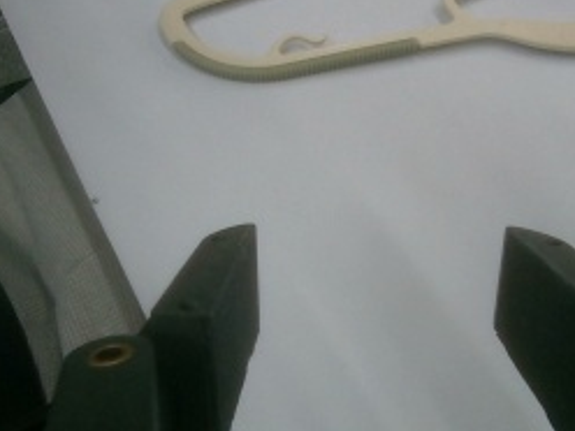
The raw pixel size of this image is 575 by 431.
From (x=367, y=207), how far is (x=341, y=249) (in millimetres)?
22

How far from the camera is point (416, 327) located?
0.602 feet

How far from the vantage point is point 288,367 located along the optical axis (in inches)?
7.21

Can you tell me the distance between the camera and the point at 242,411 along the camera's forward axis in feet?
0.585

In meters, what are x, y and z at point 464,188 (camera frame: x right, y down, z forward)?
(0.075, -0.011, 0.207)

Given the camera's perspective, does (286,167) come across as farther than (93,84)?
No

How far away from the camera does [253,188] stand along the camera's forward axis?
0.219 m

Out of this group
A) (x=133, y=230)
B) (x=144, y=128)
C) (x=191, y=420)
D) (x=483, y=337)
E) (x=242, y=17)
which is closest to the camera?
(x=191, y=420)

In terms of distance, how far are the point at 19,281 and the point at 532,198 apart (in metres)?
0.266

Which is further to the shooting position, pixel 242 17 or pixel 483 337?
pixel 242 17

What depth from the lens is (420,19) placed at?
0.252 m

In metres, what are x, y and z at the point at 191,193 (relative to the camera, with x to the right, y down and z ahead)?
(-0.041, -0.009, 0.222)

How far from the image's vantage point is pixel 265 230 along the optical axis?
209 mm

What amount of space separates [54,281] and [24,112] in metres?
0.127

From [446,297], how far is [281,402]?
72 mm

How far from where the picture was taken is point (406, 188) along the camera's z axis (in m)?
0.210

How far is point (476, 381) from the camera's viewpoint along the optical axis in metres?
0.172

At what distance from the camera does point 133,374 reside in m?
0.067

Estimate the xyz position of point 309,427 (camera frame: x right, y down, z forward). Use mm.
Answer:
(8, 74, 173)

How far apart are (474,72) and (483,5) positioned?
0.046 metres

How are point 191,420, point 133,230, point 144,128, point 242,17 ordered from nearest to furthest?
point 191,420 → point 133,230 → point 144,128 → point 242,17

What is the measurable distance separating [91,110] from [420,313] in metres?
0.178

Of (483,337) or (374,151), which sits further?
(374,151)
